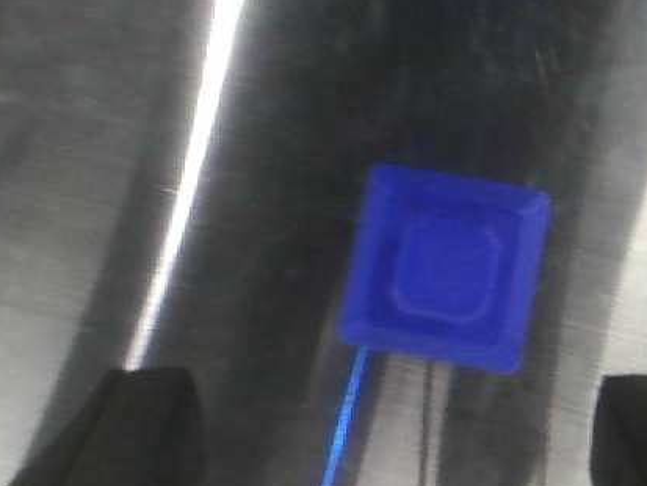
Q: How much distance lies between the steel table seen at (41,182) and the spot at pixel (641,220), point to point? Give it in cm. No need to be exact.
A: Roughly 20 centimetres.
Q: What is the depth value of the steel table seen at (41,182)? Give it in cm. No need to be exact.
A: 27 centimetres, roughly.
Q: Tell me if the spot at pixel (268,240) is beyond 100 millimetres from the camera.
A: yes
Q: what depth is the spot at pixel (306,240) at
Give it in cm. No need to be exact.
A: Approximately 26 centimetres.
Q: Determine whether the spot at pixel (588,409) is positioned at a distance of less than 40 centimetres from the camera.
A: yes
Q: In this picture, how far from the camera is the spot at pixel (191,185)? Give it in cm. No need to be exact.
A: The camera is 27 centimetres from the spot at pixel (191,185).
